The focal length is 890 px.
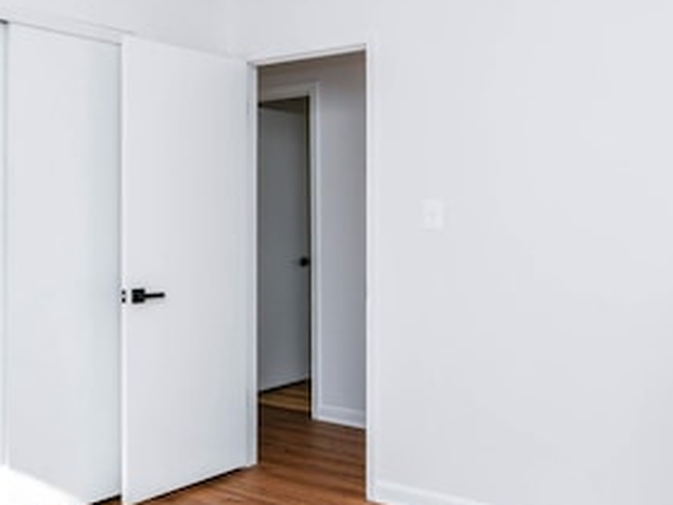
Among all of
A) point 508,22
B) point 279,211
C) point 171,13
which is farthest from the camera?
point 279,211

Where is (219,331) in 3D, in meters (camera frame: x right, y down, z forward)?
(-0.58, 0.39, 4.35)

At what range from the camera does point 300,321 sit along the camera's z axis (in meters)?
7.09

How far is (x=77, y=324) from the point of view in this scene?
3838 mm

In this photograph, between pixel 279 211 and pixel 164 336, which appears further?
pixel 279 211

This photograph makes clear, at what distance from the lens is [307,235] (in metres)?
7.13

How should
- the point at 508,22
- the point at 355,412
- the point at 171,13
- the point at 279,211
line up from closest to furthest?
1. the point at 508,22
2. the point at 171,13
3. the point at 355,412
4. the point at 279,211

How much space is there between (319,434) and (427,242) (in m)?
1.98

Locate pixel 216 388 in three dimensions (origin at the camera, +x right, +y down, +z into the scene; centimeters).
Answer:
(-59, 67, 433)

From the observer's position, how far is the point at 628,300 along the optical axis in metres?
3.32

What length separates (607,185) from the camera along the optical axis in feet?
11.1

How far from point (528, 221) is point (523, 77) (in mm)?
571

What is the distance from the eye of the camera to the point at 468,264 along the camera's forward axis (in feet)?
12.3

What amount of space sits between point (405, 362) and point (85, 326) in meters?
1.42

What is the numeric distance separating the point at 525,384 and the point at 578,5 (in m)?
1.48

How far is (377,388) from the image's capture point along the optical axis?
404 centimetres

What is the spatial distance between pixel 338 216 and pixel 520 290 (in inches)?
97.4

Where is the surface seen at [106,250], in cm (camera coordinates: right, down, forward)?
(-102, -1, 397)

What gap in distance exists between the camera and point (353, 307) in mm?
5809

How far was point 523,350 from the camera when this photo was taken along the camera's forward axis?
358 cm

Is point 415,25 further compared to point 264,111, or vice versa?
point 264,111

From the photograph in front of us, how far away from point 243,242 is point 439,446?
1.46 meters

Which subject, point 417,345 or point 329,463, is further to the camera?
point 329,463
